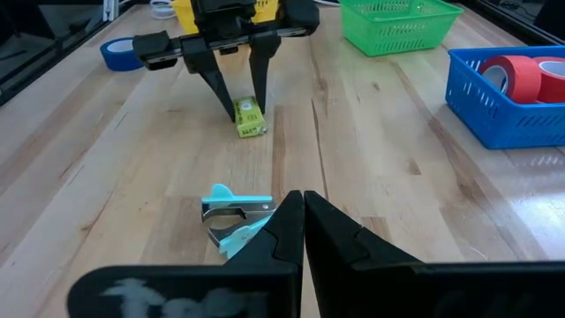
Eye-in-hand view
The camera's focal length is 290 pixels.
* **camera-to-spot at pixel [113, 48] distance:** 39.5 centimetres
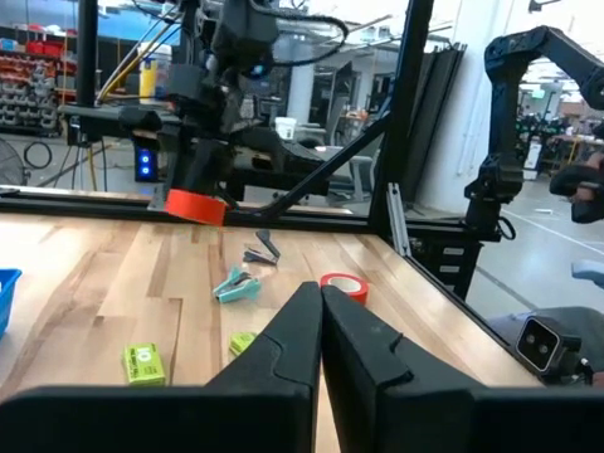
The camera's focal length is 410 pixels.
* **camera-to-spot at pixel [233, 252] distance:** 63.2 centimetres
